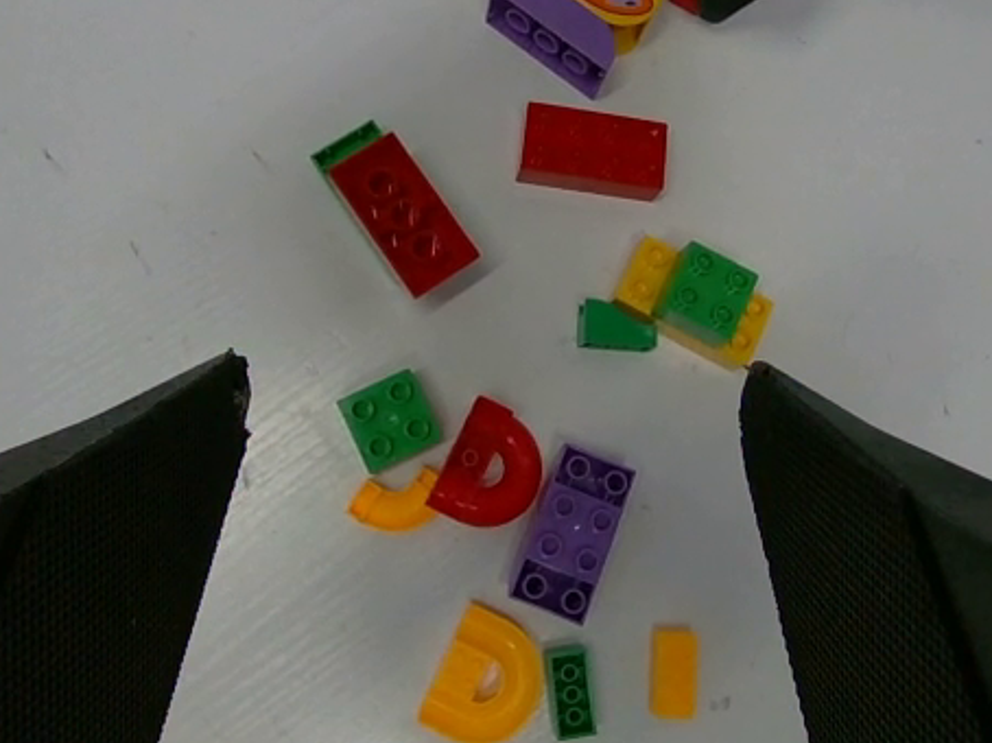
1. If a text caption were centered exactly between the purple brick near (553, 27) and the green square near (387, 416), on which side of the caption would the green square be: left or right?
Left
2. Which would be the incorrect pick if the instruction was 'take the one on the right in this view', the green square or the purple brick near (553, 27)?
The green square
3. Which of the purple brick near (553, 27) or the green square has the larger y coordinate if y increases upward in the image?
The purple brick
